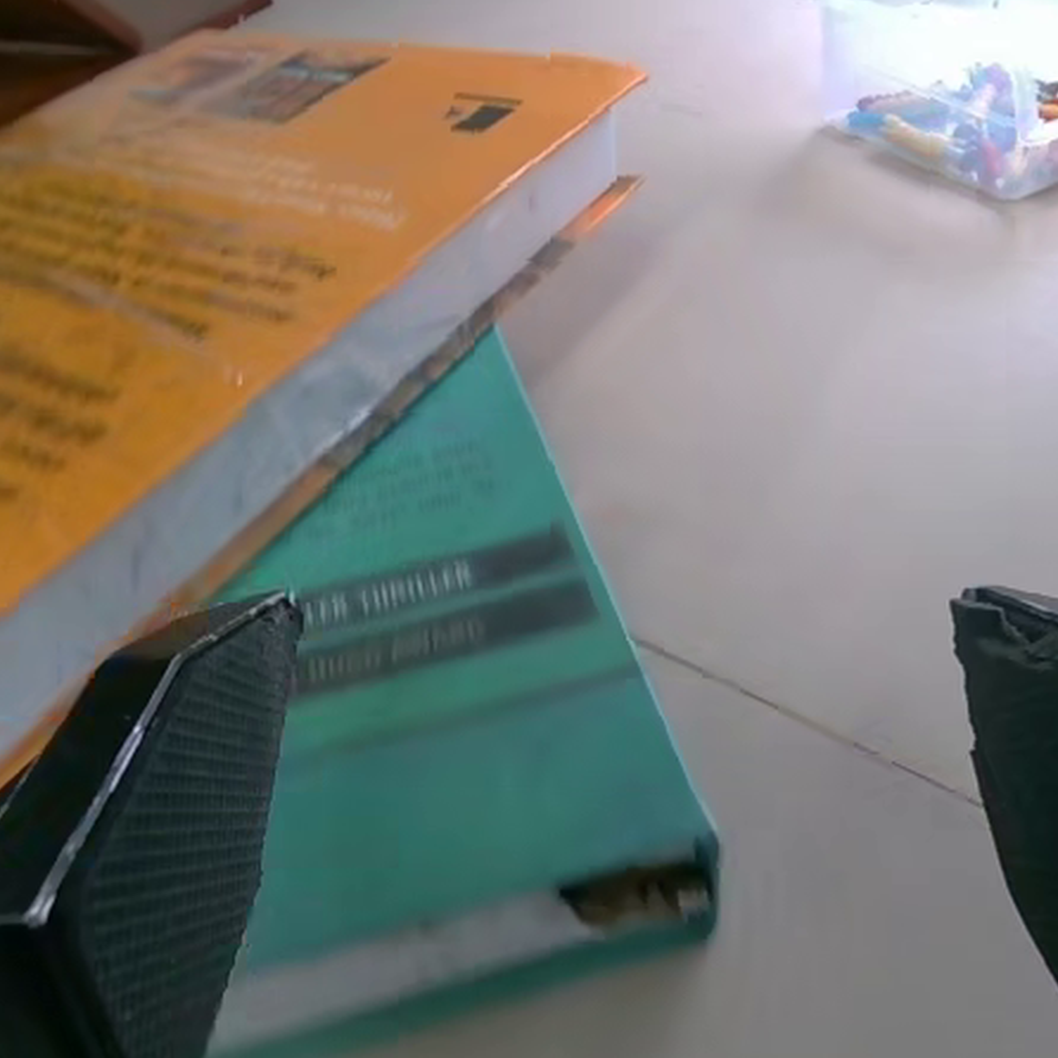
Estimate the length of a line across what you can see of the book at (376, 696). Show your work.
Real size ≈ 8.2 cm
Edges: (315, 506), (472, 994)
Size in pixels = √((472 - 315)² + (994 - 506)²) = 513 px
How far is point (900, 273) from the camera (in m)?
0.248
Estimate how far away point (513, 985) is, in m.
0.124
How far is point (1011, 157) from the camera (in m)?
0.262
